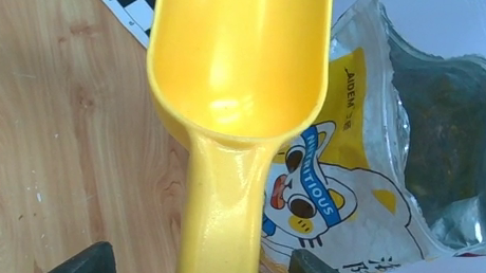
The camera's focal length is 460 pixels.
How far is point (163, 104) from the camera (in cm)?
13.2
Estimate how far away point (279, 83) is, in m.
0.154
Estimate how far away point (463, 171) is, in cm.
37.8
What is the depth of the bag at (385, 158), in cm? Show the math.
Physical size ≈ 19.7 cm
Endpoints: (384, 8), (386, 271)
Apparent size = √((386 - 384)² + (271 - 8)²) = 263 px
Depth = focal length × physical size / apparent size = 460 × 19.7 / 263 = 34.5 cm
